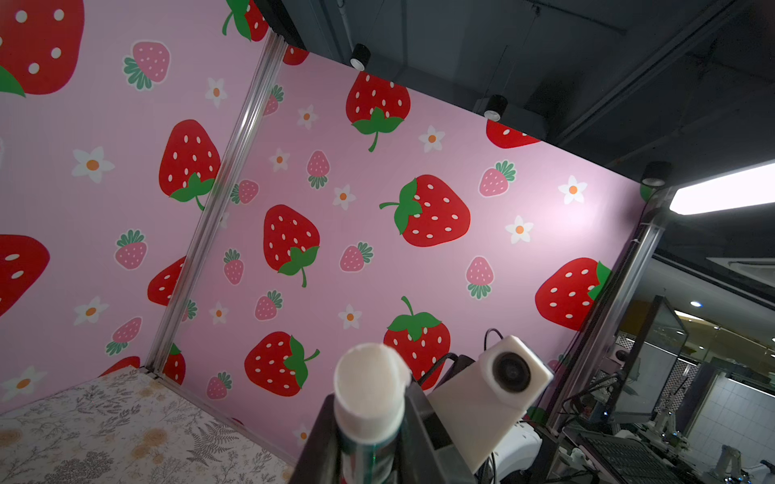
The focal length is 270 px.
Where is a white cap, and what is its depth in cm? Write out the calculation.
Position in the image: (372, 375)
Opposite edges: (334, 393), (404, 393)
Size in the image = 404 - 334 = 70 px
Actual size ≈ 1.6 cm
Distance from the camera = focal length × actual size / size in the image = 270 × 1.6 / 70 = 6.2 cm
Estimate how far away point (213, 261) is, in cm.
77.4
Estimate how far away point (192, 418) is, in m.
0.67
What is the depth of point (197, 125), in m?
0.66
